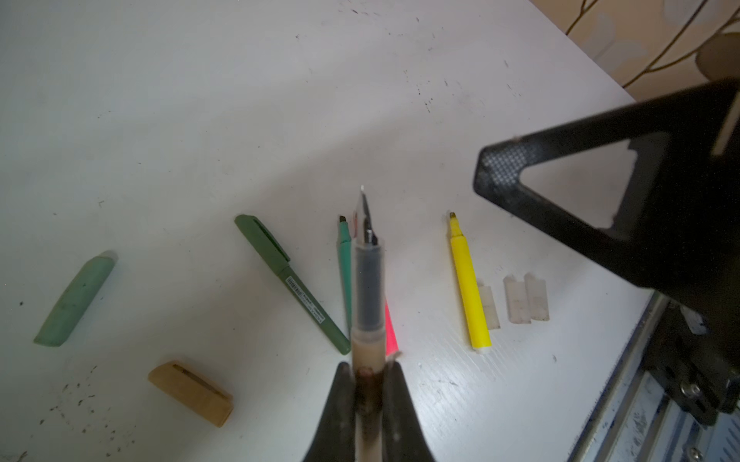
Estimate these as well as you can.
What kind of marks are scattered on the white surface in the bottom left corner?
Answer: Specks
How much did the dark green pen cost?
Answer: The photo can't show what the pen cost, so I can't tell.
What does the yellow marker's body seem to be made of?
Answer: It seems to be made of plastic.
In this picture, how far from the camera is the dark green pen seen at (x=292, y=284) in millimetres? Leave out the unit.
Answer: 204
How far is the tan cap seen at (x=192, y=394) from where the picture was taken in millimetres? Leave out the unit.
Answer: 170
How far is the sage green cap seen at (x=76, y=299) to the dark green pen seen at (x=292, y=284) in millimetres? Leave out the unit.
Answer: 140
